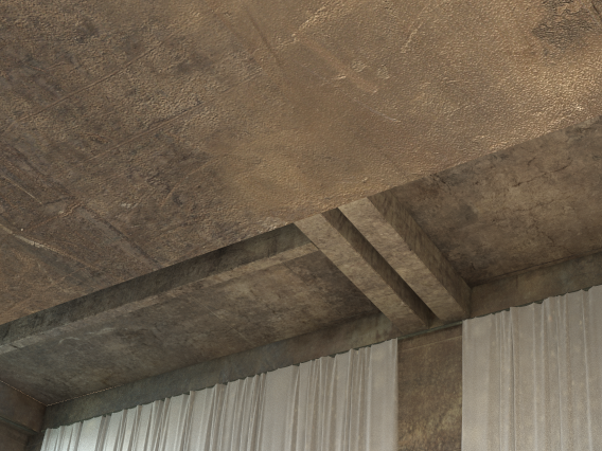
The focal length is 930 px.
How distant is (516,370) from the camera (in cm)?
1243

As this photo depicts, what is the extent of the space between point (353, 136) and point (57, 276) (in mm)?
1829

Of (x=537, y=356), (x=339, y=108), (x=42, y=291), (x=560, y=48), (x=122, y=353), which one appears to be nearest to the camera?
(x=560, y=48)

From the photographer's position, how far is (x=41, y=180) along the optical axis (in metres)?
4.21

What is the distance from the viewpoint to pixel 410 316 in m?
13.8

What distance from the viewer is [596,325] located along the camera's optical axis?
12169 mm

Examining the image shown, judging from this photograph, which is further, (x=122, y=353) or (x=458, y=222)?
(x=122, y=353)

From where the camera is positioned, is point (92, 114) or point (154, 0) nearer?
point (154, 0)

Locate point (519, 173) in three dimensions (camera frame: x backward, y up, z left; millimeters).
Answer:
(-11971, 660, -2769)

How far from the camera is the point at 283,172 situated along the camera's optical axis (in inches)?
158

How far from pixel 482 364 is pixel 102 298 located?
5.95 m

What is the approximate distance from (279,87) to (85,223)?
1293mm

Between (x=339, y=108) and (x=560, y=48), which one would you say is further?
(x=339, y=108)

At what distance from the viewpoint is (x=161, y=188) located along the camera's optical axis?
4.18 meters

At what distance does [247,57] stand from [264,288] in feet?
36.3

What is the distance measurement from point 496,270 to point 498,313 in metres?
0.72

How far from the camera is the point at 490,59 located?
3446 mm

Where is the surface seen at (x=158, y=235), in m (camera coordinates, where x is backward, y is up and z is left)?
(-4.44, -0.05, 0.66)

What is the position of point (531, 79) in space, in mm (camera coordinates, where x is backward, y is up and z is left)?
(-3496, 521, -839)

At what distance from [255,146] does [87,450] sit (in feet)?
46.0

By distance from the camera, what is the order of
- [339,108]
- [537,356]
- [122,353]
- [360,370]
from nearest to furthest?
[339,108]
[537,356]
[360,370]
[122,353]

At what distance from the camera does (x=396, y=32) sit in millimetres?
3398

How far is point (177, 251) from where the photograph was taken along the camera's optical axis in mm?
4523
